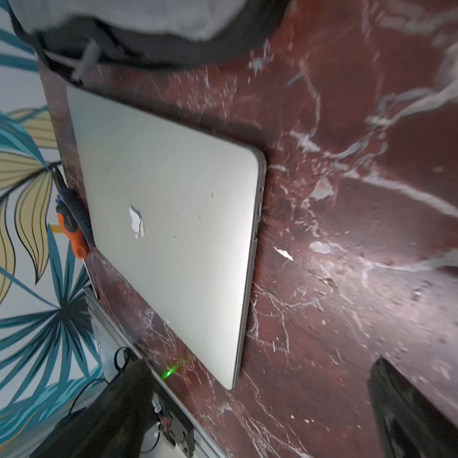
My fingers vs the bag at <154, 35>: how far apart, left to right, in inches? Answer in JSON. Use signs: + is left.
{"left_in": 2.5}
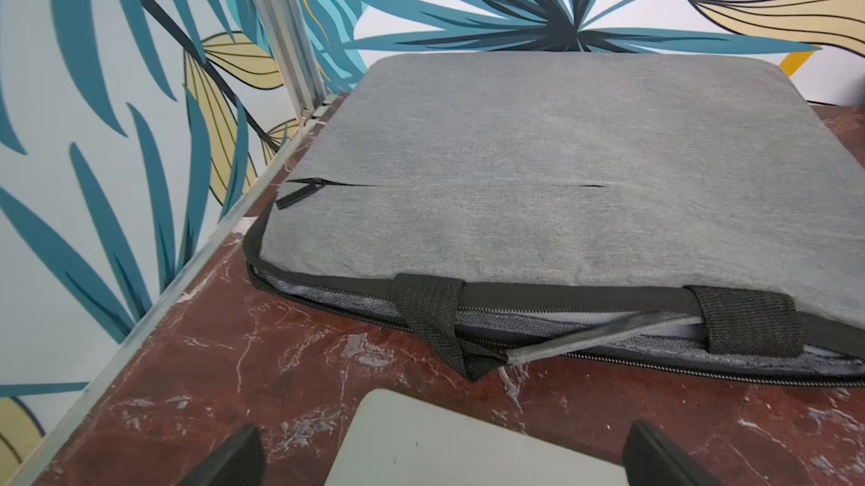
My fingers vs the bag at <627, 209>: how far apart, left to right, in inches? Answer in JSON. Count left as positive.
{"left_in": -4.0}
